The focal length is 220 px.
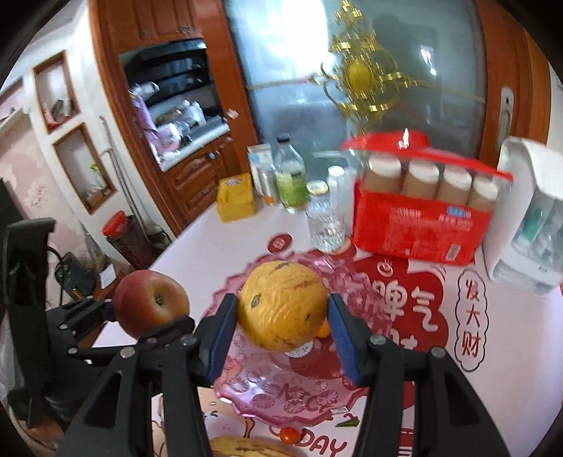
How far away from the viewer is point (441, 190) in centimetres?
27.7

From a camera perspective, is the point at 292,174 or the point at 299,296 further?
the point at 292,174

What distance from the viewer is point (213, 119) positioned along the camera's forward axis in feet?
4.681

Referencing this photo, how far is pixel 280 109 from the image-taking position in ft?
1.641

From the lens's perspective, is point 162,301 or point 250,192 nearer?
point 162,301

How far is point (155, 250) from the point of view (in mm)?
1374

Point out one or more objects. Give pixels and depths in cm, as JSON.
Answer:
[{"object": "wrinkled yellow-orange citrus fruit", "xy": [283, 306], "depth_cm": 10.5}, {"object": "bowl", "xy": [260, 390], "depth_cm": 24.5}]

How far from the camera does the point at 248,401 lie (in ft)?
0.715

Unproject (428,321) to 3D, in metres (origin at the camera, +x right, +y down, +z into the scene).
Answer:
(0.255, 0.139, 0.294)

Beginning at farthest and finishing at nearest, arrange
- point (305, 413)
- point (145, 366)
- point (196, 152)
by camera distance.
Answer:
point (196, 152) > point (305, 413) > point (145, 366)

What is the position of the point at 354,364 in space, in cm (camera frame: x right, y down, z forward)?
(2.7, 4.6, 6.8)

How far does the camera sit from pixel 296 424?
18.2cm

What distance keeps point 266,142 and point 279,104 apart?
0.129m

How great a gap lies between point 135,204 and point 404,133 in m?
1.564

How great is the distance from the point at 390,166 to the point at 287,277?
283mm

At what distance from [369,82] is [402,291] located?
43.8cm

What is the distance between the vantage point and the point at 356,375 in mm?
64

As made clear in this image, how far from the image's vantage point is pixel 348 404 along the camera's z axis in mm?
188
